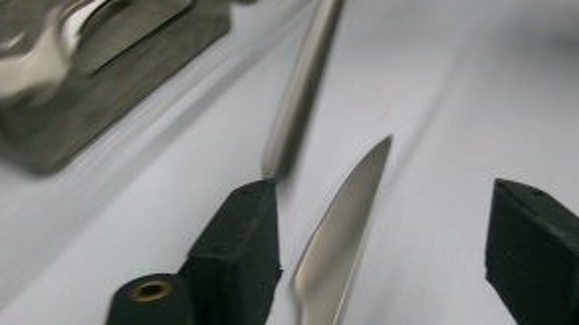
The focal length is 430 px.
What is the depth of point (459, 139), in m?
0.23
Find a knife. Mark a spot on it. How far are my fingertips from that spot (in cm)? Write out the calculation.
Where the fingertips would meet: at (383, 212), depth: about 11.4 cm
Knife: at (324, 272), depth: about 17.2 cm
Forward = object depth - fingertip depth = 17.2 - 11.4 = 5.8 cm
Right of the fingertips: about -1.9 cm
Down from the fingertips: about 2.8 cm
Distance = sqrt(forward^2 + right^2 + down^2) = sqrt(5.8^2 + (-1.9)^2 + 2.8^2) = 6.7 cm
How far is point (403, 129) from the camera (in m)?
0.23
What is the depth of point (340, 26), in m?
0.29
